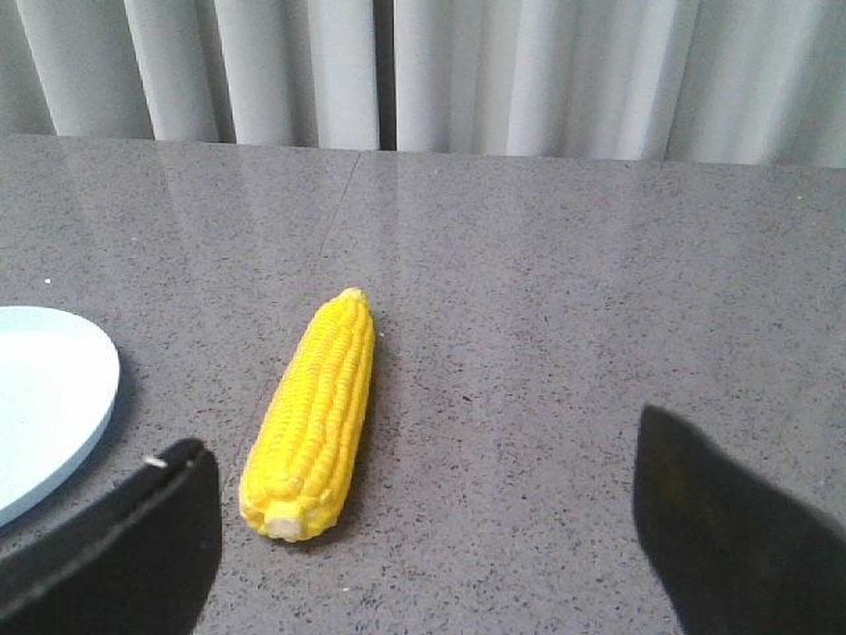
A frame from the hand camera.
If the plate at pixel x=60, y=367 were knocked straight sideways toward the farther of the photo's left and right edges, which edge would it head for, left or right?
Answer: Right
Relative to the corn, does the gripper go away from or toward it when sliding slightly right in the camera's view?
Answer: Away from
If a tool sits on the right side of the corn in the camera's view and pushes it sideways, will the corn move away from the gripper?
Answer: Yes
